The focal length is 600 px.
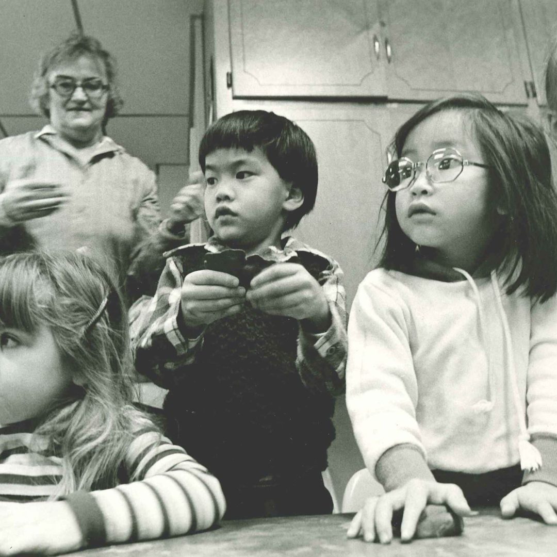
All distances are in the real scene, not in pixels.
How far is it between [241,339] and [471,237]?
0.35 m

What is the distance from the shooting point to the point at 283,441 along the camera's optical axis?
84 centimetres

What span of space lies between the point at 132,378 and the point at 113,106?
61 cm

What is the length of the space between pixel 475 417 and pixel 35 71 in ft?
3.51

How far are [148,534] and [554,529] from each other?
0.36 meters

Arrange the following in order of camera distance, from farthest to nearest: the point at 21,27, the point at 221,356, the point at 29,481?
the point at 21,27
the point at 221,356
the point at 29,481

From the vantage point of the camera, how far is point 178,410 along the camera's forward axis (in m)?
0.87

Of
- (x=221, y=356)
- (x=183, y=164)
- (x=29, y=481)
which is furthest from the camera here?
(x=183, y=164)

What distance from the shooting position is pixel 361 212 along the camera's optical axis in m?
1.70

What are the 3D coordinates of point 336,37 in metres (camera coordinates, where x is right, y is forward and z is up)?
(0.17, 1.83, 0.73)

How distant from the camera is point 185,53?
2080 mm

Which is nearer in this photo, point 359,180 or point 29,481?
point 29,481

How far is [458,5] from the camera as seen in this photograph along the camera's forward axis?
6.29 feet

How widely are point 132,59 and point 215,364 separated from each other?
4.74 feet

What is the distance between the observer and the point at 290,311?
2.51 feet

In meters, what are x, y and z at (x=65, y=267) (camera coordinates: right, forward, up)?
(-0.26, 0.74, 0.01)

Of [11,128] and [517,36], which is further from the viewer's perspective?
[517,36]

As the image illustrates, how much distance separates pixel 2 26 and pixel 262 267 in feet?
4.83

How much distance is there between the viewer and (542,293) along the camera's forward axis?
0.78 m

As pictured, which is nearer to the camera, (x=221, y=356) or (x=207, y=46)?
(x=221, y=356)

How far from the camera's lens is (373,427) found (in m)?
0.65

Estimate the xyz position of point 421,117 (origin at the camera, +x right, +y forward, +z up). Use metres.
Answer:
(0.20, 0.83, 0.22)

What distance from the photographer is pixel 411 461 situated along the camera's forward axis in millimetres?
607
